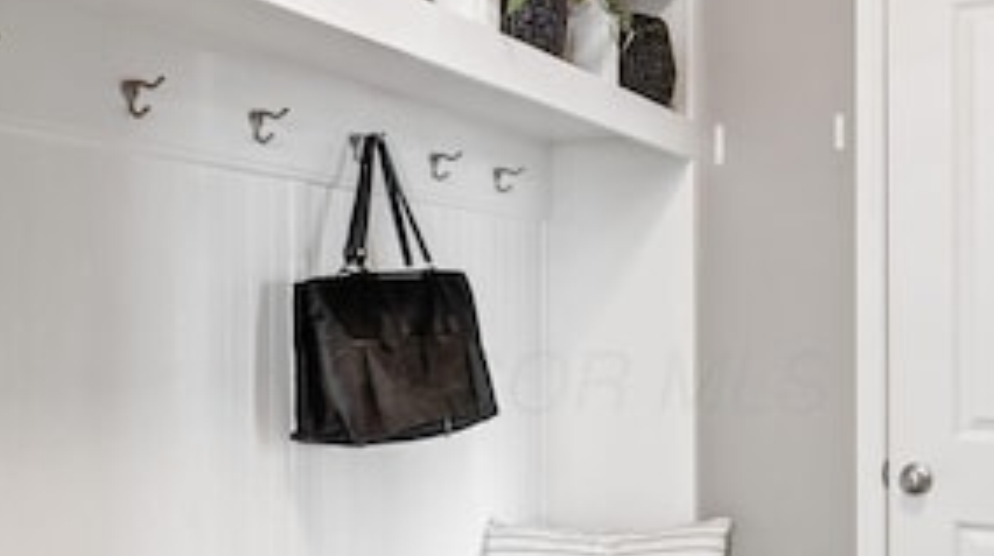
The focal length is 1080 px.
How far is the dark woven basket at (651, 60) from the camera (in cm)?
228.9
